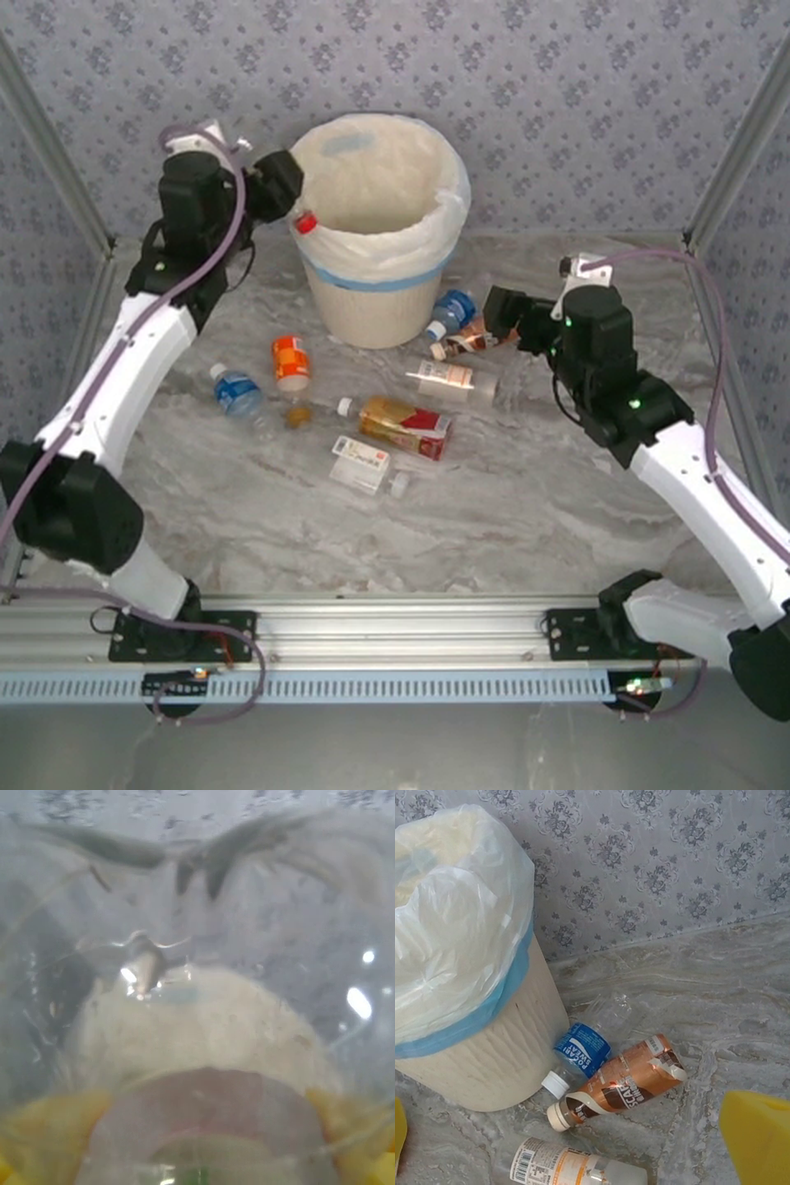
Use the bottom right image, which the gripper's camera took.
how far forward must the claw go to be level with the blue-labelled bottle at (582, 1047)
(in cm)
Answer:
24.8cm
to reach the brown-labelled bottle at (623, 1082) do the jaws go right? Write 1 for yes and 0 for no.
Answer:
1
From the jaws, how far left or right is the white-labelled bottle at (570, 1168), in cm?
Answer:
right by 1.1cm
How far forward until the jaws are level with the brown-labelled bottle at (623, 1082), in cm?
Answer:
20.1cm
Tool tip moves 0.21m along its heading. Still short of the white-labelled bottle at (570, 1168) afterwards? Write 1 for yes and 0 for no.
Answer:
0
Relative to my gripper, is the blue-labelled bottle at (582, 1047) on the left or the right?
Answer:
right
